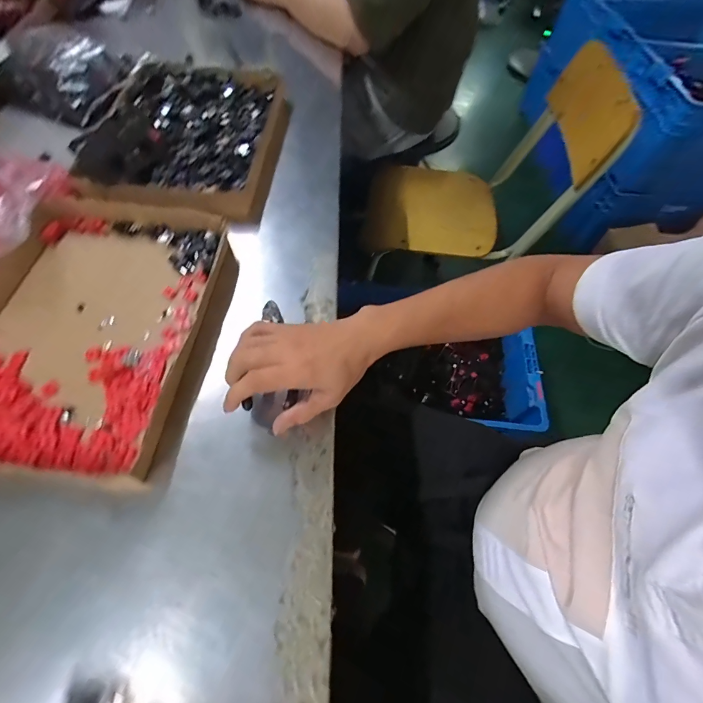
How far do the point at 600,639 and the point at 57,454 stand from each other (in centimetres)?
46.2

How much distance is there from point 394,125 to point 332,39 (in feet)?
1.02

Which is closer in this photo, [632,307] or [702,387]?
[702,387]

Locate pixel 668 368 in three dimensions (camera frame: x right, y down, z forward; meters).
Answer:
(0.222, 0.012, 0.250)

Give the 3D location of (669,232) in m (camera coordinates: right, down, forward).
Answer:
(1.256, -0.473, 1.411)

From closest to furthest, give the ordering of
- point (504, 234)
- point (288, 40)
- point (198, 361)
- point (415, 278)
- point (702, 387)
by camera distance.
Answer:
1. point (702, 387)
2. point (198, 361)
3. point (288, 40)
4. point (415, 278)
5. point (504, 234)

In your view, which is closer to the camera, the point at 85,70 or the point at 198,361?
the point at 198,361

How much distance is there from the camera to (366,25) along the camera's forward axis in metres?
0.82

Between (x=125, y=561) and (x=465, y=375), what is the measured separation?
3.010 ft

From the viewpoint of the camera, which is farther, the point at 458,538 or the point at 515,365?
the point at 515,365

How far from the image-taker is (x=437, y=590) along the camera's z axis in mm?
486

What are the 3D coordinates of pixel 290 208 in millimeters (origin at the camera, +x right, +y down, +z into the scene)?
(-85, -201, 501)

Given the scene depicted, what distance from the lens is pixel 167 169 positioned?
1.667ft

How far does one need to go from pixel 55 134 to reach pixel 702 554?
2.878 feet

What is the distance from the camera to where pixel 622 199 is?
138.5 cm

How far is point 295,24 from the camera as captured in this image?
0.78m

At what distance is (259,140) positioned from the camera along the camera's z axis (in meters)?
0.54

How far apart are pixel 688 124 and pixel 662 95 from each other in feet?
0.42

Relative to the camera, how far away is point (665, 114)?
42.26 inches

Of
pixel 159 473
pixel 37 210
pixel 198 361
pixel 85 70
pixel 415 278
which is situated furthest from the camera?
pixel 415 278

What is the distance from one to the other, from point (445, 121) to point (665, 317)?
1.07 metres

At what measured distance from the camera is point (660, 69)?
1.21m

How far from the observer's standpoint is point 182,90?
0.58 m
